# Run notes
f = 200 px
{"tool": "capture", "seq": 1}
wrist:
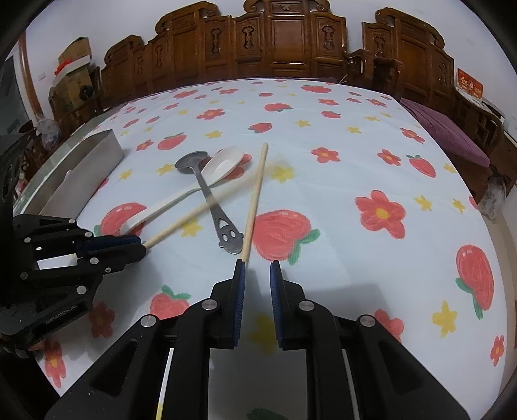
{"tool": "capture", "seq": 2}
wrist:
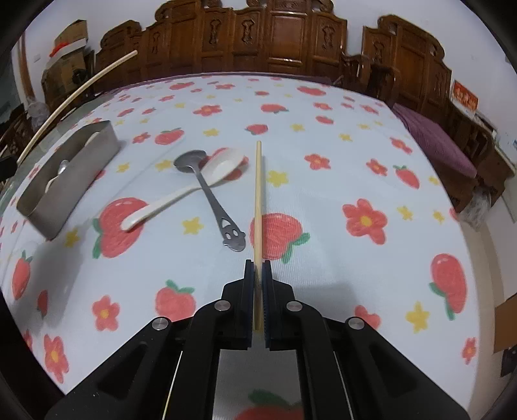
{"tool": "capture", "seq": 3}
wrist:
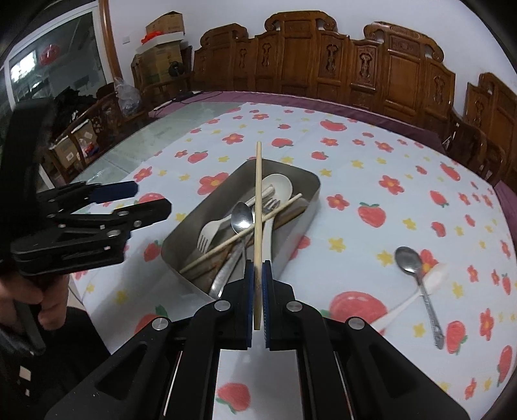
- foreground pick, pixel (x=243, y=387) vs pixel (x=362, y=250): Pixel (x=243, y=387)
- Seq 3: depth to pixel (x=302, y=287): 21.6cm
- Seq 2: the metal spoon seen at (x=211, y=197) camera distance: 19.8cm
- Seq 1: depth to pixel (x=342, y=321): 7.3cm
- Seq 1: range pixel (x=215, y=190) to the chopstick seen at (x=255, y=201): 4.4cm
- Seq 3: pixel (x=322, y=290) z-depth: 21.0cm
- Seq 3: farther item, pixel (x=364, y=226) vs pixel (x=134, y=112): Pixel (x=134, y=112)
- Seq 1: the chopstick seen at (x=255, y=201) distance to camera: 18.1cm
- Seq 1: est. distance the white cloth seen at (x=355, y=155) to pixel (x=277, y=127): 12.0cm
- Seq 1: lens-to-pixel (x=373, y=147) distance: 22.9cm
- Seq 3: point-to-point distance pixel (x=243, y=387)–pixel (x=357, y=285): 17.1cm
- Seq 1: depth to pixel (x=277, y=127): 27.1cm
